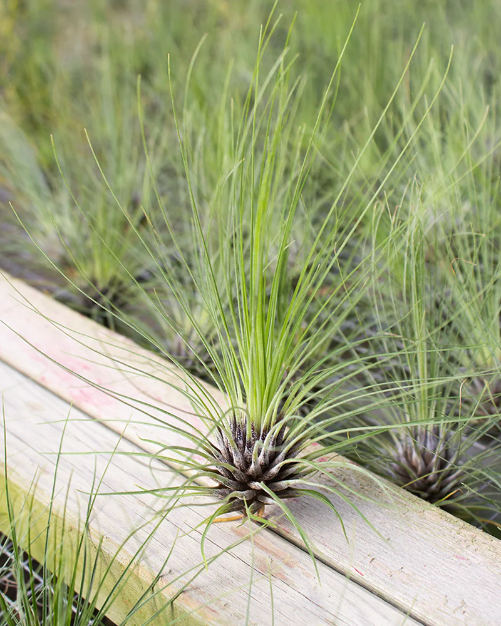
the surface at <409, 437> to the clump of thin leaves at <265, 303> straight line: 4.1 in
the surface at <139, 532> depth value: 17.7 in
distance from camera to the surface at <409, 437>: 19.5 in
